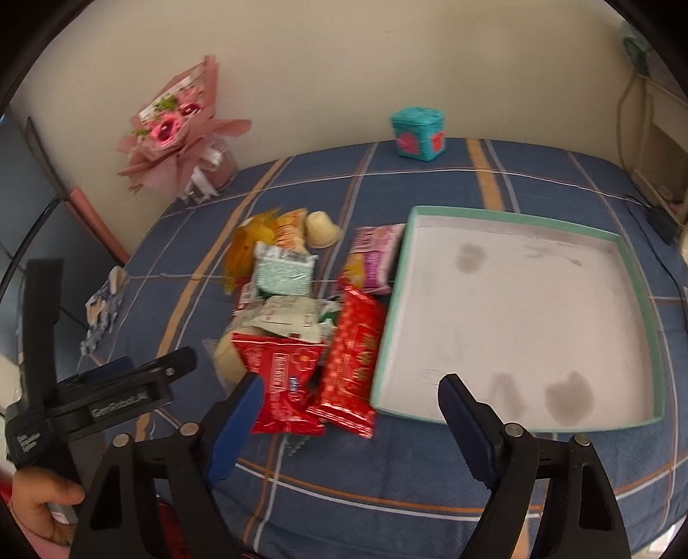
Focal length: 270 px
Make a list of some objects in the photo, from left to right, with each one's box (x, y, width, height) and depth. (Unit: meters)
- pink flower bouquet: [117, 56, 135, 145]; 0.385 m
- yellow plastic packet: [223, 209, 56, 85]; 0.295 m
- red snack packet: [232, 333, 93, 102]; 0.183 m
- pale green snack packet: [246, 295, 75, 48]; 0.220 m
- pale green snack packet: [253, 241, 64, 55]; 0.274 m
- red snack packet: [308, 285, 77, 153]; 0.192 m
- purple snack packet: [338, 224, 67, 70]; 0.259 m
- white tray: [371, 207, 293, 225]; 0.201 m
- teal box: [390, 107, 56, 54]; 0.359 m

